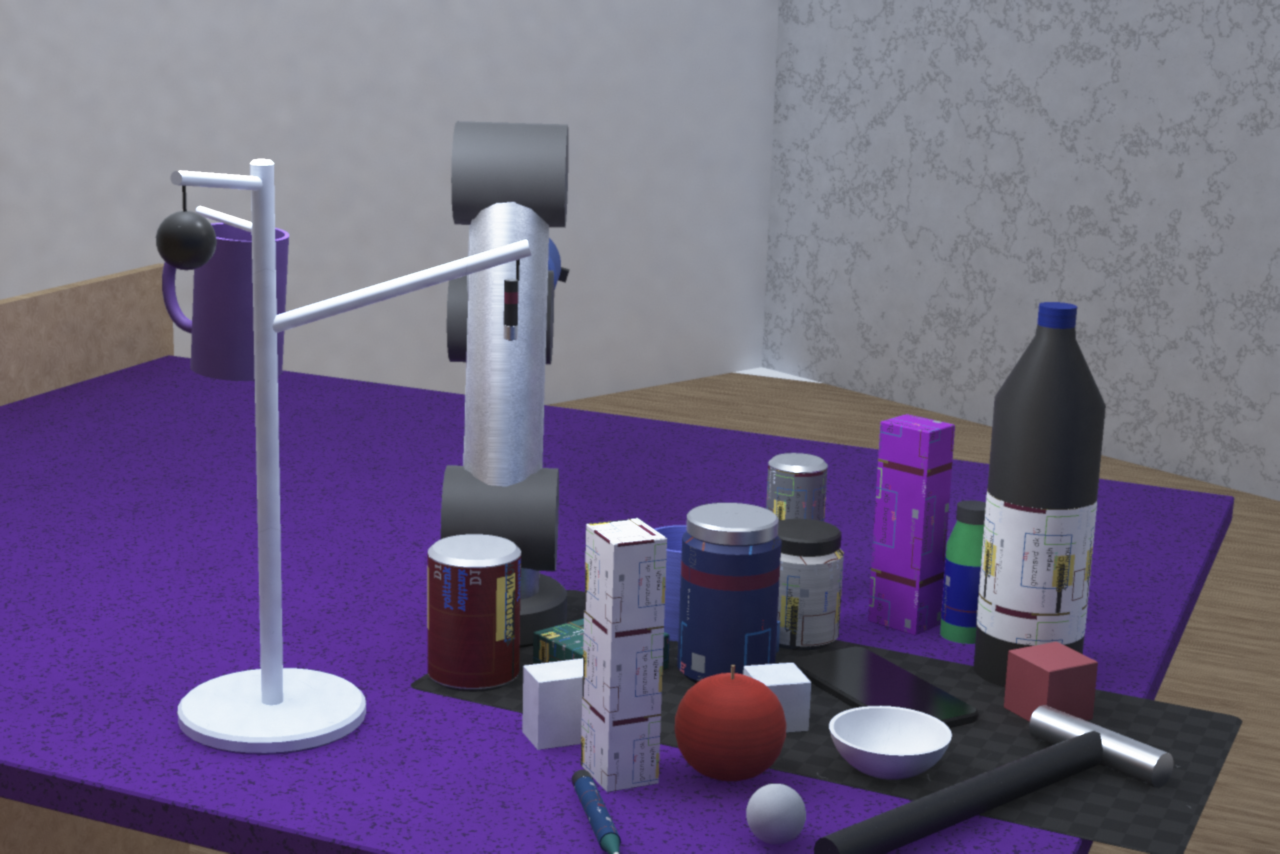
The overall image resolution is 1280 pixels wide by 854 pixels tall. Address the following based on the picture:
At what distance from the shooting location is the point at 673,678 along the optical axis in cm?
155.8

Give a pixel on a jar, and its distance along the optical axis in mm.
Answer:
[728, 589], 1512 mm

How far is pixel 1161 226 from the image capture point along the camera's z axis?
5.200 metres

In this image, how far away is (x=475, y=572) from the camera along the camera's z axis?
1489 millimetres

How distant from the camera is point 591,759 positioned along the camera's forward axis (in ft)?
4.493

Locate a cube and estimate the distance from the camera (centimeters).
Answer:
[1050, 681], 146.8 centimeters

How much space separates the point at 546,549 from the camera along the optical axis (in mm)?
1602

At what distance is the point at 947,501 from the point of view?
1669 millimetres

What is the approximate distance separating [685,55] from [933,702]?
4624 mm

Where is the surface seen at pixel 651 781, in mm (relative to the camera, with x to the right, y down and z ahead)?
(8, 252, 1361)

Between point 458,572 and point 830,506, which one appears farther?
point 830,506

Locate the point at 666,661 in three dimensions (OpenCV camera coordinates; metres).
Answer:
(0.022, 0.193, 1.575)

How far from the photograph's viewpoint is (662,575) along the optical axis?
1.323 meters

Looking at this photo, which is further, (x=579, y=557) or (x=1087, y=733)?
(x=579, y=557)

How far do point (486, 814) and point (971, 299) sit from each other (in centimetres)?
459.9

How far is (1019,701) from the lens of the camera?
150.0cm

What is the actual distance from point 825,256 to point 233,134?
2055 millimetres

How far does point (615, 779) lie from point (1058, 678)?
0.366 m

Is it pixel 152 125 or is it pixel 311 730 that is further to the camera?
pixel 152 125
